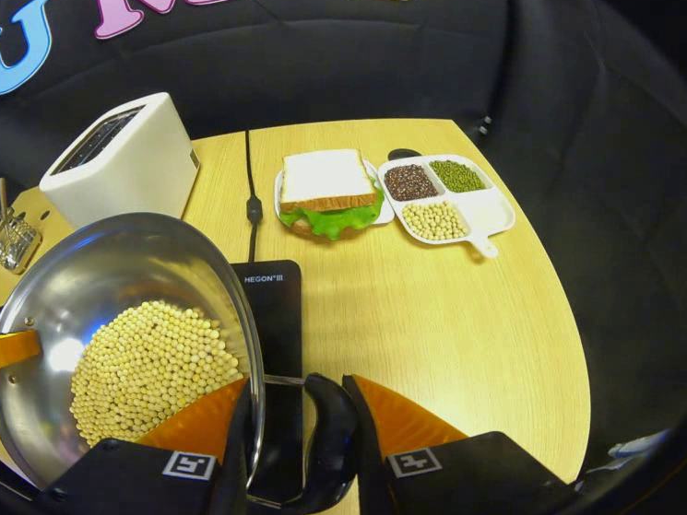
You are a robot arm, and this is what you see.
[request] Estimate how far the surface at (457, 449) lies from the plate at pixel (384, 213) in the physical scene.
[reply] 0.289 metres.
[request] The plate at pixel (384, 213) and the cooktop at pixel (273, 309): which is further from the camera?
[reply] The plate.
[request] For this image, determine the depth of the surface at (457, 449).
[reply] 0.066 metres.
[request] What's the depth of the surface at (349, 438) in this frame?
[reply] 0.091 metres.
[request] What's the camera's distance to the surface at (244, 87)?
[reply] 0.525 metres.
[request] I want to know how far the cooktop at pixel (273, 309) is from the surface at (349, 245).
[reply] 0.126 metres.
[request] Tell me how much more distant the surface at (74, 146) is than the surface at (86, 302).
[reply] 0.043 metres.
